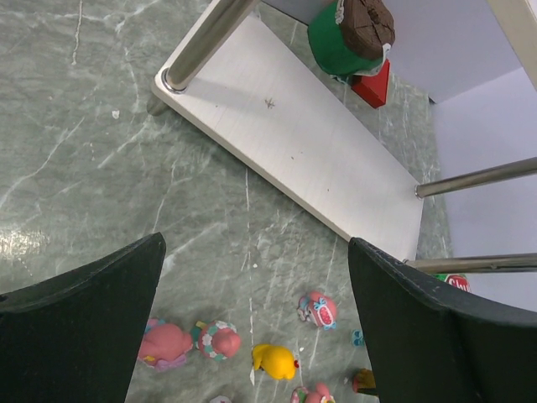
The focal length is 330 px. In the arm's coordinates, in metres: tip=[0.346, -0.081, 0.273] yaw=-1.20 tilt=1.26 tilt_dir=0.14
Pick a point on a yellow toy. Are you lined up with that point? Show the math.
Yellow toy: at (274, 360)
Spot straight below the gripper: (117, 277)
Error right in the picture: about 0.181 m
Error up in the picture: about -0.089 m
Picture right, in the arm's axes = (cos(yaw), sin(yaw)) = (cos(-1.20), sin(-1.20)) = (0.362, -0.932)
Picture up, in the arm's axes = (-sin(yaw), cos(yaw)) = (0.932, 0.362)
Move = error right * picture right + error up * picture up = 0.181 * (0.362, -0.932) + (-0.089) * (0.932, 0.362) = (-0.017, -0.201) m
Goal = tip + move = (0.346, -0.081) + (-0.017, -0.201) = (0.329, -0.282) m
Distance to move = sqrt((-0.017)^2 + (-0.201)^2) = 0.202 m
Lined up (within 0.02 m)? 0.202 >= 0.02, so no
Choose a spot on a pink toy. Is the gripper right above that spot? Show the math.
Pink toy: at (317, 308)
Spot straight below the gripper: (117, 277)
Error right in the picture: about 0.249 m
Error up in the picture: about -0.028 m
Picture right, in the arm's axes = (cos(yaw), sin(yaw)) = (cos(-1.20), sin(-1.20)) = (0.362, -0.932)
Picture up, in the arm's axes = (-sin(yaw), cos(yaw)) = (0.932, 0.362)
Move = error right * picture right + error up * picture up = 0.249 * (0.362, -0.932) + (-0.028) * (0.932, 0.362) = (0.064, -0.242) m
Goal = tip + move = (0.346, -0.081) + (0.064, -0.242) = (0.410, -0.323) m
Distance to move = sqrt(0.064^2 + (-0.242)^2) = 0.250 m
Lined up (within 0.02 m)? 0.250 >= 0.02, so no
